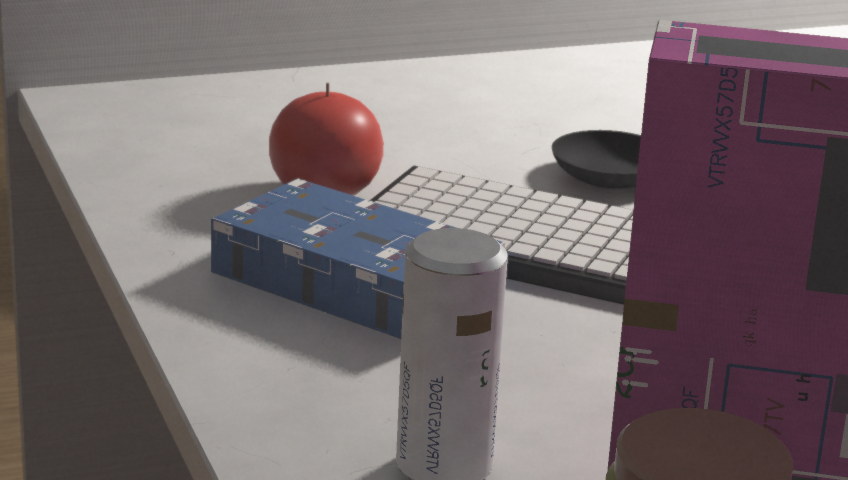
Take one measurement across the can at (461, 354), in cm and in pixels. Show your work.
True span ≈ 5.2 cm
Endpoints: (401, 352), (500, 356)
Apparent span = √((500 - 401)² + (356 - 352)²) = 99 px
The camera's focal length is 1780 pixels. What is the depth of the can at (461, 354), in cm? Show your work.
Depth = focal length · true span / apparent span = 1780 · 5.2 / 99 = 93.5 cm
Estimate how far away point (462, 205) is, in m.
1.27
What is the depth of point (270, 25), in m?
1.56
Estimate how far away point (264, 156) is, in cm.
138.9
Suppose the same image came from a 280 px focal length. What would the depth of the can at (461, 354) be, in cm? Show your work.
Depth = focal length · true span / apparent span = 280 · 5.2 / 99 = 14.7 cm
